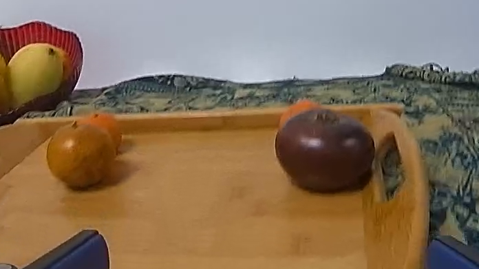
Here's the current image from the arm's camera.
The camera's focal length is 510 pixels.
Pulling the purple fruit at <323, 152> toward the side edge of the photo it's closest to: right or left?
right
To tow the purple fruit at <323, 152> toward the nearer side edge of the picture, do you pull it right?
yes
